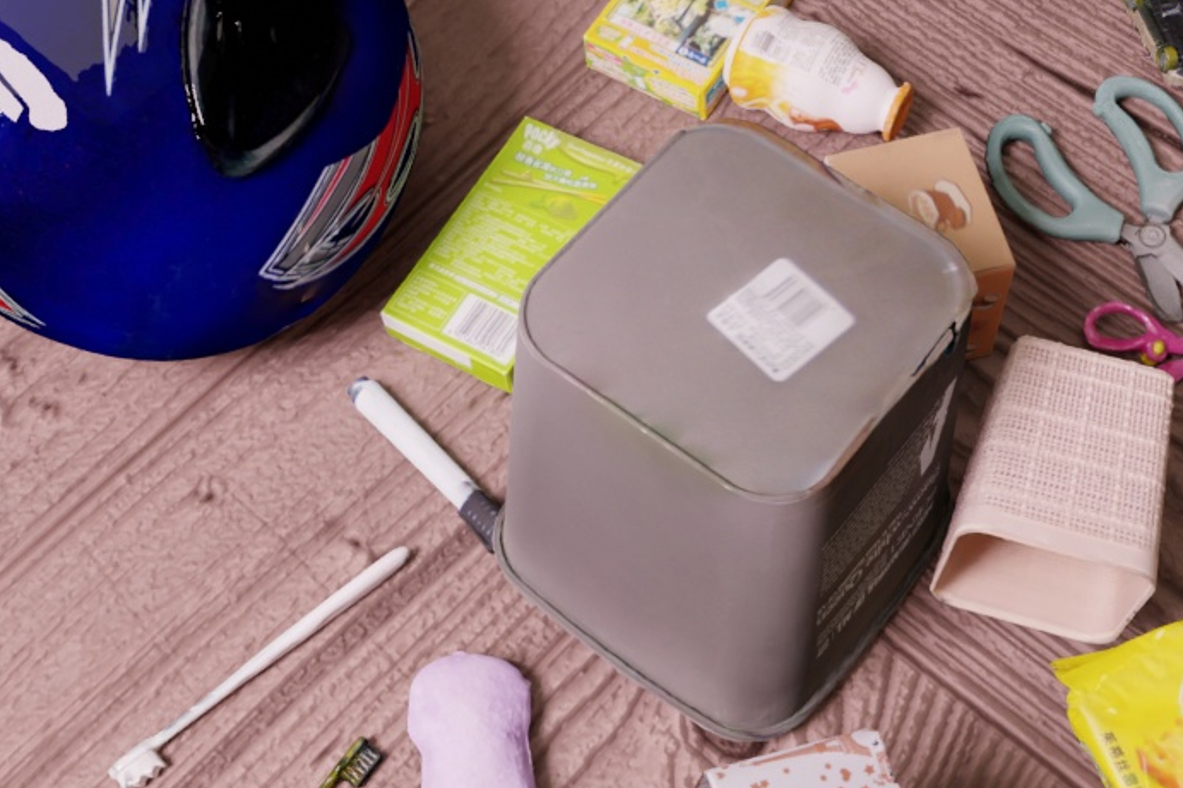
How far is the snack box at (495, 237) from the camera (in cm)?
89.8
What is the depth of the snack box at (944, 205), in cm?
85.1
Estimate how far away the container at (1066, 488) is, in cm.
73.4
